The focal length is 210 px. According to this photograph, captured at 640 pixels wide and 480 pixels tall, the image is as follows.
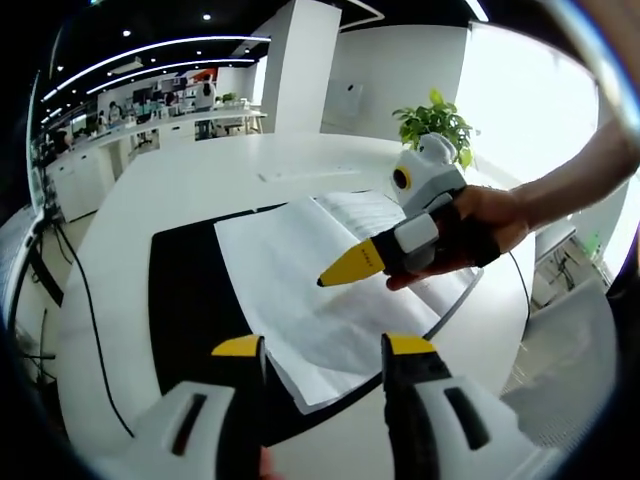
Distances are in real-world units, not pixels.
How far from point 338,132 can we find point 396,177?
11.501ft

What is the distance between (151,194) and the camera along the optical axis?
0.361 m

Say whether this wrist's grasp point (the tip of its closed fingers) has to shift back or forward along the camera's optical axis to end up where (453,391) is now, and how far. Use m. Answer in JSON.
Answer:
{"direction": "back", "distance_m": 0.067}

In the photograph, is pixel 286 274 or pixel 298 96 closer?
pixel 286 274

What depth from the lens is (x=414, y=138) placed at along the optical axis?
0.758 m

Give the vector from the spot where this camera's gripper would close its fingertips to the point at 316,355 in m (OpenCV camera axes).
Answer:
(-0.010, 0.047, 0.058)

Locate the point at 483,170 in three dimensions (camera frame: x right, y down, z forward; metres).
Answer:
(1.759, -0.767, 1.725)

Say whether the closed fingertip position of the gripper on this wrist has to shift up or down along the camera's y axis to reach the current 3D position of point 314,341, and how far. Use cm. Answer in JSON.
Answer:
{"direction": "down", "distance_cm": 3.8}

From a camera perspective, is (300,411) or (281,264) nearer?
(300,411)

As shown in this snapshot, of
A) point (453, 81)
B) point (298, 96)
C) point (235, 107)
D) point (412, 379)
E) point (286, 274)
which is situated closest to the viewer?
point (412, 379)

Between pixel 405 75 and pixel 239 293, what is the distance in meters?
3.121

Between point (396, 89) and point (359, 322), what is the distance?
3071 millimetres

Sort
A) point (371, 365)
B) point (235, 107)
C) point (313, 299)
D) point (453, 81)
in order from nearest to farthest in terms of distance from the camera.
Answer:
point (371, 365) → point (313, 299) → point (453, 81) → point (235, 107)

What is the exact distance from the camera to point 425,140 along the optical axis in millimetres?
188

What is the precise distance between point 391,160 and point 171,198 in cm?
82.2

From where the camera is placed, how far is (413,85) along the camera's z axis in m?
2.005

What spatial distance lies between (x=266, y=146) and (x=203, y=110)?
4039 mm

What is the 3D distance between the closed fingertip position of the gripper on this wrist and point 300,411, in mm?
85

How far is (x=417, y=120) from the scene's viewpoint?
744 mm

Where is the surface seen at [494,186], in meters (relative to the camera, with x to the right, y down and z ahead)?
(1.239, -0.390, 1.114)

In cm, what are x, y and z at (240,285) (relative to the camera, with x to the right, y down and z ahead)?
(-9.5, 5.2, 22.6)

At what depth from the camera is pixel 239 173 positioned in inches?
19.04

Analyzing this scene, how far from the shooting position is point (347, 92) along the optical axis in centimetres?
273.6

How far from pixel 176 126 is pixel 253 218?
6.956ft

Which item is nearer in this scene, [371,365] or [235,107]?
[371,365]

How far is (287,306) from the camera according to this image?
214 millimetres

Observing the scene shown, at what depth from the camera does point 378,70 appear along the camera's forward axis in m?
2.246
